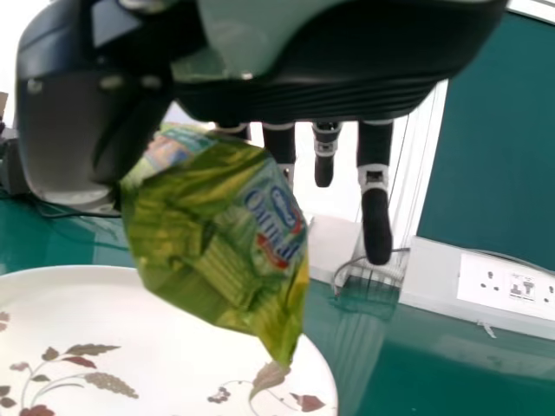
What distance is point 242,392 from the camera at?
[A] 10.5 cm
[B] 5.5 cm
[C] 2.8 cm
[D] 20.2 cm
D
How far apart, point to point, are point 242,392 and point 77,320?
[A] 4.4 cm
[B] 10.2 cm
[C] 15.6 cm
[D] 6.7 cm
C
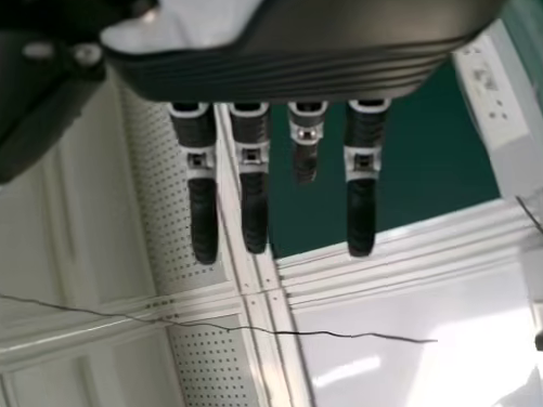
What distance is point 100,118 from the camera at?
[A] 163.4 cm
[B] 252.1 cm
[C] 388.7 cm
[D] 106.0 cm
D
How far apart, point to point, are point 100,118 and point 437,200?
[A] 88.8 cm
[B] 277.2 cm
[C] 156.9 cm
A
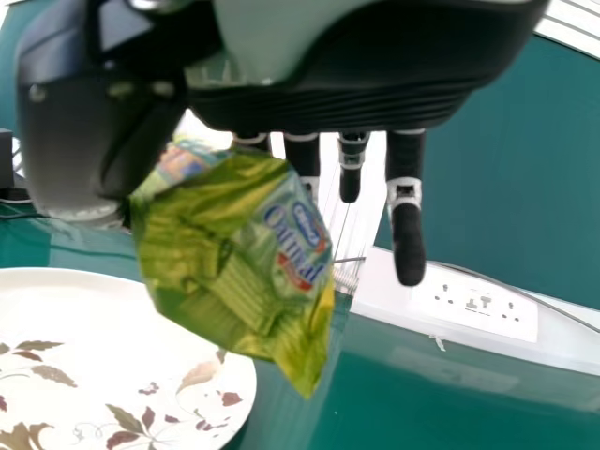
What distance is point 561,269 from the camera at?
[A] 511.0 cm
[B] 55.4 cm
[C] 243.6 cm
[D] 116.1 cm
B
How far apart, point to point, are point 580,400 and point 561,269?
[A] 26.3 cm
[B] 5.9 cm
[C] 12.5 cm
A
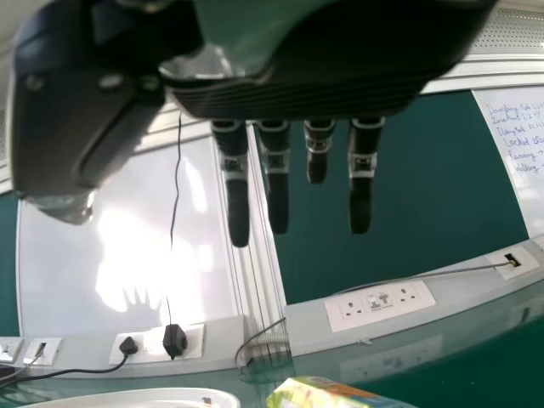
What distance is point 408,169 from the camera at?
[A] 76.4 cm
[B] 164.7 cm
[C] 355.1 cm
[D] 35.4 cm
A
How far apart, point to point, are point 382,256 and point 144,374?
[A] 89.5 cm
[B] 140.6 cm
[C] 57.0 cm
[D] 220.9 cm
C
